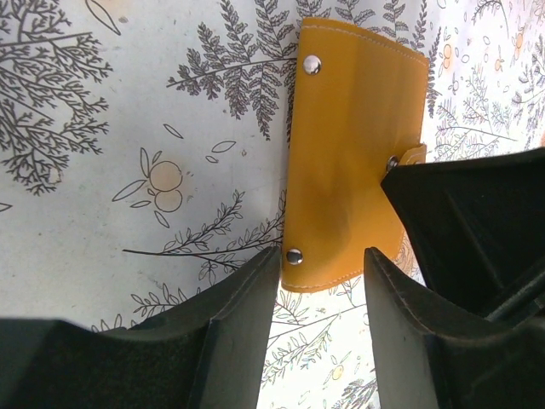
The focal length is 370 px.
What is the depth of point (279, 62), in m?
0.13
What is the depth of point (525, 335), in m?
0.04
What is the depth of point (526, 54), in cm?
30.5
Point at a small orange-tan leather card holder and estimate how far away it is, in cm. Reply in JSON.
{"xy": [359, 94], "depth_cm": 14.3}
